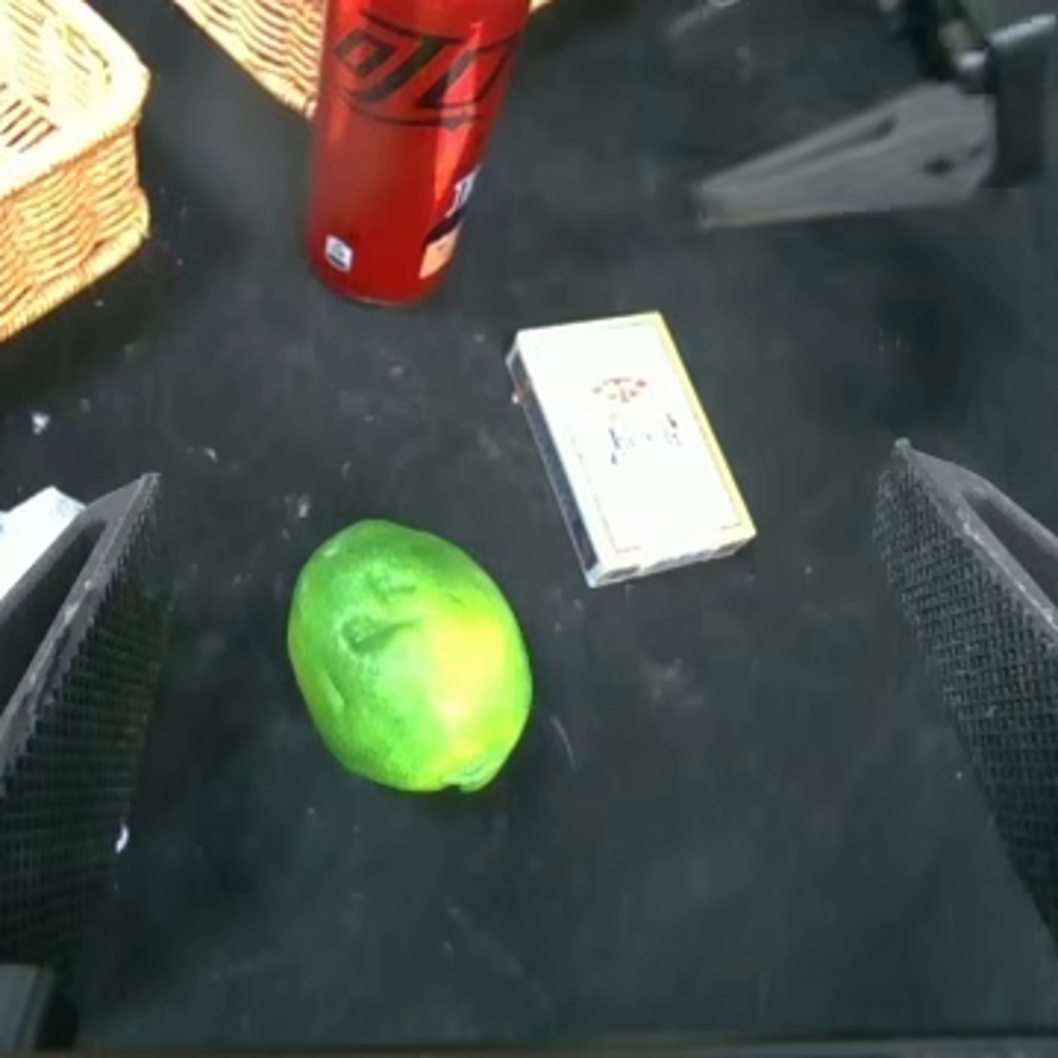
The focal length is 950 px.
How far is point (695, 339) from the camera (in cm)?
39.3
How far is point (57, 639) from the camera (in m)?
0.089
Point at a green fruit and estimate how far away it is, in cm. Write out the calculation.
Position in the image: (412, 671)
Endpoints: (409, 530), (409, 789)
Size in pixels = 789 - 530 = 259 px
Real size ≈ 7.1 cm
Distance = focal length × real size / size in pixels = 950 × 7.1 / 259 = 26.0 cm
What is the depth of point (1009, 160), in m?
0.265
